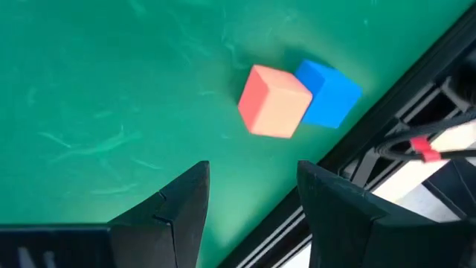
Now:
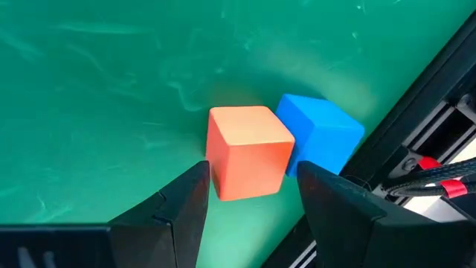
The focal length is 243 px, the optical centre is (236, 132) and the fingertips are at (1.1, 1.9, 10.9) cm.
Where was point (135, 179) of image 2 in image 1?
[189, 119]
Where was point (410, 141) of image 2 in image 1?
[402, 113]
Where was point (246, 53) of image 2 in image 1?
[284, 27]
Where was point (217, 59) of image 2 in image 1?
[262, 30]
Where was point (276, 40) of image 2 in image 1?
[306, 19]
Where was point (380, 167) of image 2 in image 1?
[374, 134]
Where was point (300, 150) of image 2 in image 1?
[313, 104]
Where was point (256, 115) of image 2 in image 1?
[283, 75]
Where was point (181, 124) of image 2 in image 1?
[228, 78]
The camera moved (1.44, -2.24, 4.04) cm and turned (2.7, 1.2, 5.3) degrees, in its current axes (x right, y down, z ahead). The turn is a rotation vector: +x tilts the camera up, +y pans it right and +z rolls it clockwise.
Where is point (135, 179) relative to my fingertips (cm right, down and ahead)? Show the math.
Same point in image 1: (189, 119)
Lens distortion: small
Without the rotation = (189, 119) rotated by (-2.7, -1.2, -5.3) degrees = (183, 135)
Disparity in x = 183 - 135 = 48 px
Pixels from centre = 183 - 236 = -53 px
Depth = (focal length * move right - pixels from centre * move ahead) / disparity = (243 * 1.44 - (-53) * 4.04) / 48 = (349.92 - (-214.12)) / 48 = 564.04 / 48 = 11.8 cm
Right of the camera = (x - centre x) * depth / focal length = (135 - 236) * 11.8 / 243 = -4.9 cm
Down from the camera = (y - centre y) * depth / focal length = (179 - 132) * 11.8 / 243 = 2.3 cm
Offset = (right, down, depth) - fingertips = (-4.9, 2.3, 11.8) - (1.1, 1.9, 10.9) = (-6.0, 0.4, 0.9) cm
Between the fingers? no
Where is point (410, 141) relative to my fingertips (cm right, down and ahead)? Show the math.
Same point in image 1: (402, 113)
Lens distortion: small
Without the rotation = (402, 113) rotated by (-2.7, -1.2, -5.3) degrees = (392, 110)
Disparity in y = 110 - 141 = -31 px
Pixels from centre = 110 - 132 = -22 px
Depth = (focal length * move down - pixels from centre * move ahead) / disparity = (243 * (-2.24) - (-22) * 4.04) / (-31) = (-544.32 - (-88.88)) / (-31) = -455.44 / (-31) = 14.7 cm
Right of the camera ~ 10.7 cm
Down from the camera ~ 0.5 cm
Offset = (right, down, depth) - fingertips = (10.7, 0.5, 14.7) - (1.1, 1.9, 10.9) = (9.6, -1.4, 3.8) cm
Between the fingers? no
